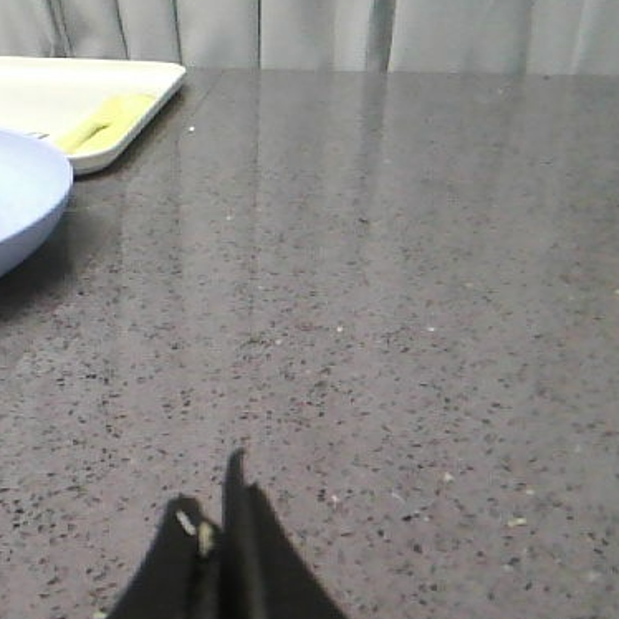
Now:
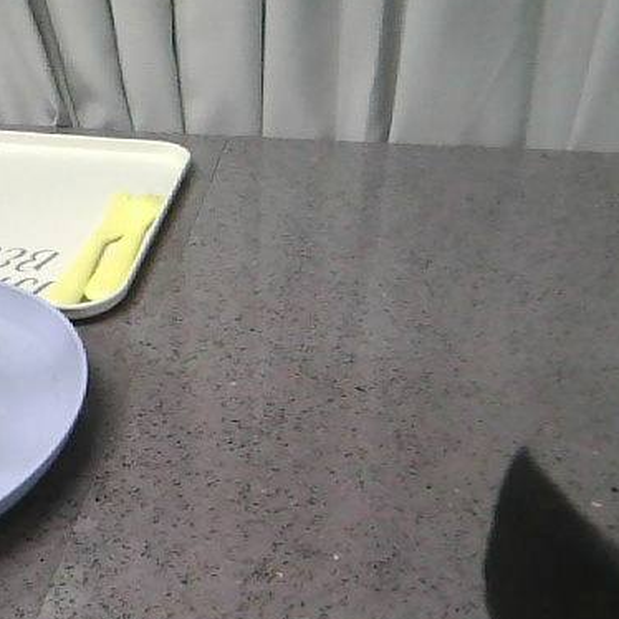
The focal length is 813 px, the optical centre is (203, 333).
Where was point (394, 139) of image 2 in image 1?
[394, 68]
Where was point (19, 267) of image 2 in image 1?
hidden
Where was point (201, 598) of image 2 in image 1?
[192, 358]
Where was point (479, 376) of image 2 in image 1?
[488, 212]
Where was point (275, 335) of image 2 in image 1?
[273, 188]
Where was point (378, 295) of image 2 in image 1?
[380, 163]
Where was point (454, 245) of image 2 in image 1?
[457, 132]
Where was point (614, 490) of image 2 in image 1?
out of view
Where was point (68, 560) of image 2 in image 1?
[48, 333]
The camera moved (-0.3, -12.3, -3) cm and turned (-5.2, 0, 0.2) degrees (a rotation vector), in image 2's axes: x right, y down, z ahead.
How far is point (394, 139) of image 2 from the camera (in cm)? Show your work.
Same point in image 1: (394, 68)
Lens distortion: small
With the camera's turn undone = (394, 68) rotated by (5.2, 0, -0.2) degrees = (400, -17)
Shift in y = -17 - 139 = -156 px
Pixels from centre = -17 - 333 = -350 px
Depth = (focal length * move down - pixels from centre * move ahead) / shift = (813 * (-12.3) - (-350) * (-3)) / (-156) = (-9999.9 - 1050) / (-156) = -11049.9 / (-156) = 70.8 cm
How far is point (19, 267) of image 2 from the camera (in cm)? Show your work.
Same point in image 1: hidden, so can't triangulate
Depth by eye ≈ 53.7 cm
